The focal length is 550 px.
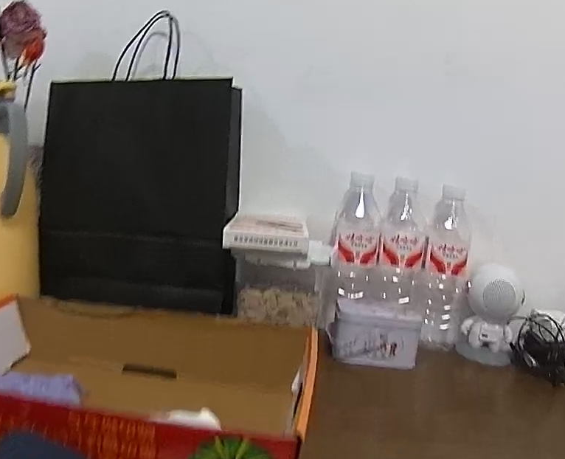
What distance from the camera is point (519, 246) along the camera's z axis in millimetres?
761

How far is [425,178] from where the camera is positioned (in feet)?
2.49

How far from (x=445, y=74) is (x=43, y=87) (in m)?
0.59

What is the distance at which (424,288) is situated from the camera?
2.371 ft

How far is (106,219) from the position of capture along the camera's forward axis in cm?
67.9

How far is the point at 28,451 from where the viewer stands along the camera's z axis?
0.28 m

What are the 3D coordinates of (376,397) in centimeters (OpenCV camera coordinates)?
(10.1, 17.0, 54.9)

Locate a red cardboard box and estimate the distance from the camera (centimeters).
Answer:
[87, 444], 31.3 centimeters

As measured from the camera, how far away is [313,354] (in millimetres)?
448

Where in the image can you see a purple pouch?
(32, 387)

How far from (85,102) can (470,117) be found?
1.711ft

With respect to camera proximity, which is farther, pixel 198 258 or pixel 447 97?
pixel 447 97

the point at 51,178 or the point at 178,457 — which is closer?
the point at 178,457

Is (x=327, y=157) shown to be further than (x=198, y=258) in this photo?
Yes

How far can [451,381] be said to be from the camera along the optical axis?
0.62m

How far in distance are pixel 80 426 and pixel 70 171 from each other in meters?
0.44

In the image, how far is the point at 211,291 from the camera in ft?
2.20

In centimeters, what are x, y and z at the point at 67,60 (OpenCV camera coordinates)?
(-31.2, -27.0, 76.8)

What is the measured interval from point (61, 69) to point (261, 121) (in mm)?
314

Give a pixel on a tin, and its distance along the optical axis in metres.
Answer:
[375,337], 0.646 metres
